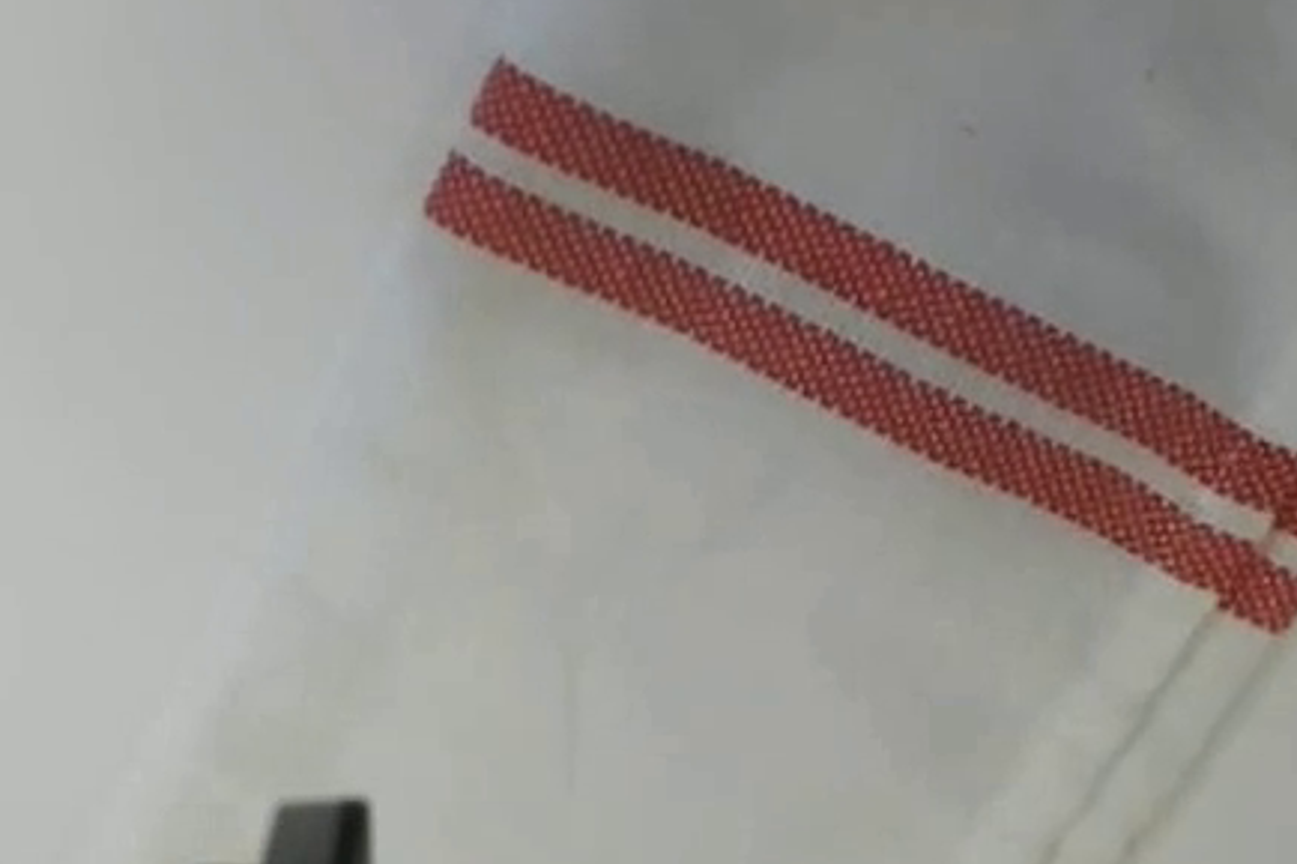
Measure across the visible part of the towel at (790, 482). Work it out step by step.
Real size ≈ 14.3 cm
Opposite edges: (419, 255), (1215, 741)
Size in pixels = √((1215 − 419)² + (741 − 255)²) = 933 px
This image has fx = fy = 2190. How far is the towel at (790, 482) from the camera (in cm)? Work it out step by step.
Distance = focal length × real size / size in pixels = 2190 × 14.3 / 933 = 33.6 cm
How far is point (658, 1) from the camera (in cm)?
29.1
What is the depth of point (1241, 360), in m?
0.31
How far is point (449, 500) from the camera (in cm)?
32.2
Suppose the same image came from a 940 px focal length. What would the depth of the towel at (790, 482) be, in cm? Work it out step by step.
Distance = focal length × real size / size in pixels = 940 × 14.3 / 933 = 14.4 cm
